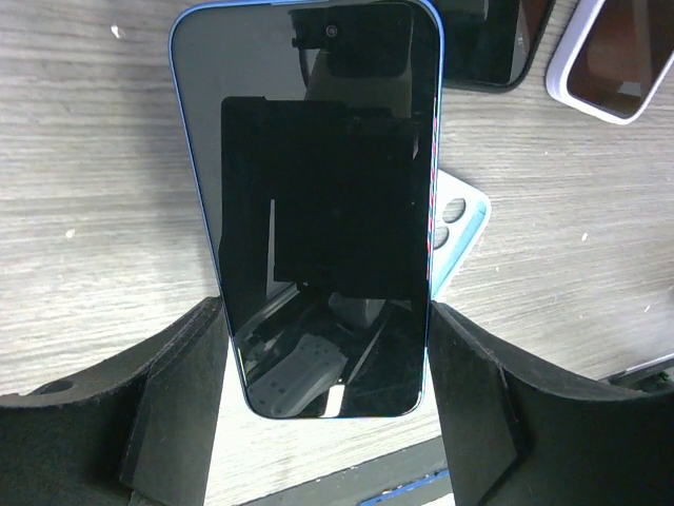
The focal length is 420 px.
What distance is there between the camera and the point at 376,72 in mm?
107

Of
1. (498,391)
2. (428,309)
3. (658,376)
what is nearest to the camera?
(498,391)

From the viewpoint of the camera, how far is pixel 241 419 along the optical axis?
0.241 metres

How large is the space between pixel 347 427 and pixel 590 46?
0.267 meters

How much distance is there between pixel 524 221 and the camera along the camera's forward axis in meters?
0.259

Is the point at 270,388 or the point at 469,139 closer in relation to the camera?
the point at 270,388

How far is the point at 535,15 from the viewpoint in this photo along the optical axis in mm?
175

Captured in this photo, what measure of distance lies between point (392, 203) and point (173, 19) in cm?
9.3

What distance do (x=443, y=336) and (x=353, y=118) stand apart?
68 millimetres

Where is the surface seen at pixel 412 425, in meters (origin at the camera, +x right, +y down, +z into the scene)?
(0.059, 0.136, 0.330)

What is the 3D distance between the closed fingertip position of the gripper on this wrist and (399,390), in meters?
0.042

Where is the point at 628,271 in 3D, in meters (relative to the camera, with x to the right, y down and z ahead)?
(0.251, 0.014, 0.354)

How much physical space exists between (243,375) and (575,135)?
224mm

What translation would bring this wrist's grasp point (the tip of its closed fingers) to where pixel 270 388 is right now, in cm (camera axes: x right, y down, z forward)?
(-2.2, 3.1, 0.4)

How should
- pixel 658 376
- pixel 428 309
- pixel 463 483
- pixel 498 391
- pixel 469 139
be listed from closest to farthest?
pixel 498 391 < pixel 463 483 < pixel 428 309 < pixel 469 139 < pixel 658 376

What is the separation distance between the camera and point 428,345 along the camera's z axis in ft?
0.476

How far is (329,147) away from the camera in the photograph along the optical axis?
0.115 m

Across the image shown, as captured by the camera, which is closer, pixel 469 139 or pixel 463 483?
pixel 463 483

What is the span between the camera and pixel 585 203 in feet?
0.907

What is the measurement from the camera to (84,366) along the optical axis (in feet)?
0.593

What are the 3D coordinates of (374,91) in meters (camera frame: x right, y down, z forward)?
(0.010, -0.043, 0.109)

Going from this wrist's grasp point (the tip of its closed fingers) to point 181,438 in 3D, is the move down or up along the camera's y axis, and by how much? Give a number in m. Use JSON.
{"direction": "down", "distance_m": 0.025}

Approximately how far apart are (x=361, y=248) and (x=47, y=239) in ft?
0.377

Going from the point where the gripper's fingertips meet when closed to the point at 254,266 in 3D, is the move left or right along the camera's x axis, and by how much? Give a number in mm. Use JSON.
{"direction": "left", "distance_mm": 23}

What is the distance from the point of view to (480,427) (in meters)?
0.094

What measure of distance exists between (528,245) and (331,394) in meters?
0.184

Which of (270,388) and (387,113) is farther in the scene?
(270,388)
